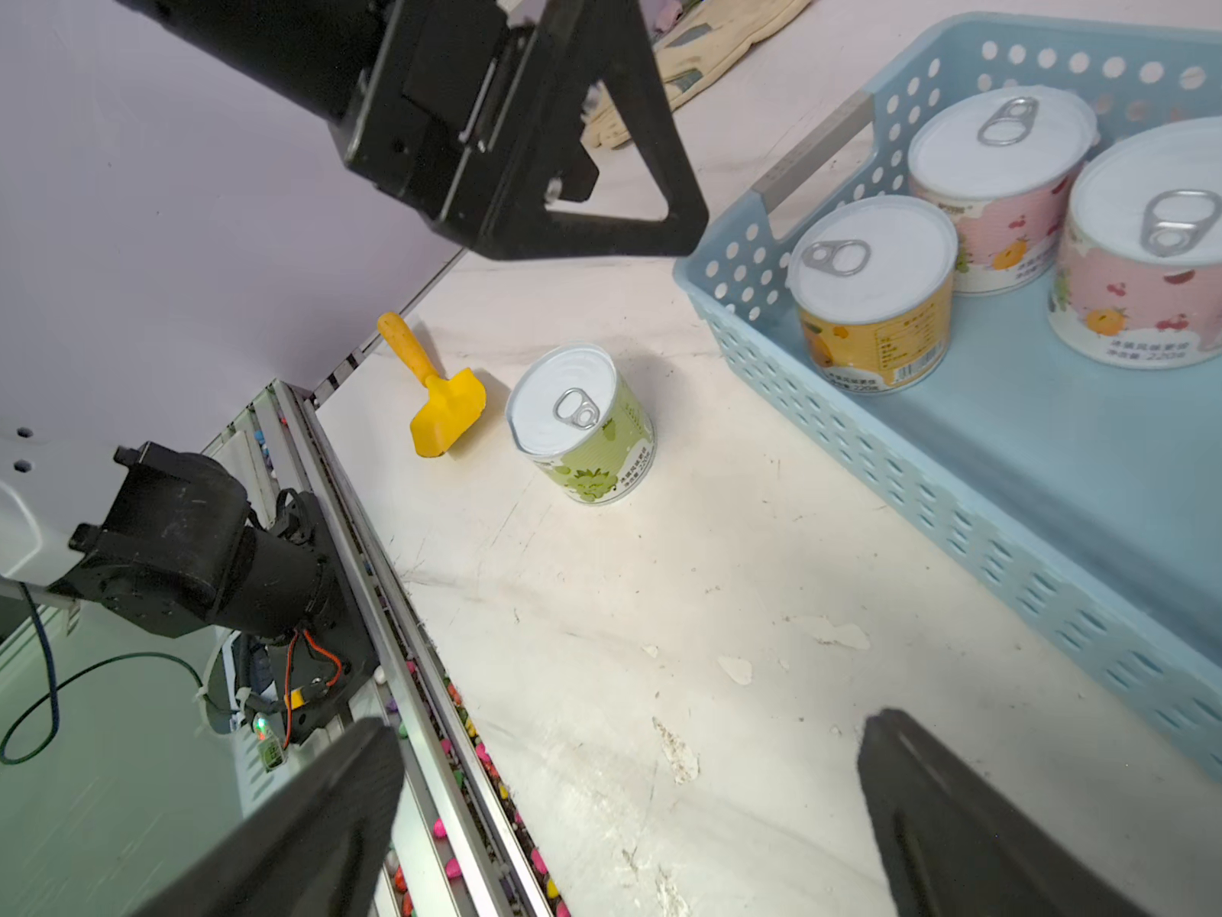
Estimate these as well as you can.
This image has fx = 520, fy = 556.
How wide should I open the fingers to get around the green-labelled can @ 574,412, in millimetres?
Probably around 68 millimetres.
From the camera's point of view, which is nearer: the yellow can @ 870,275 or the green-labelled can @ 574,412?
The yellow can is nearer the lens.
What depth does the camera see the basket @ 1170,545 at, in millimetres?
Estimated at 203 millimetres.
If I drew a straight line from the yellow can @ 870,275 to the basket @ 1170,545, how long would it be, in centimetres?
I'd say 15.7 centimetres.
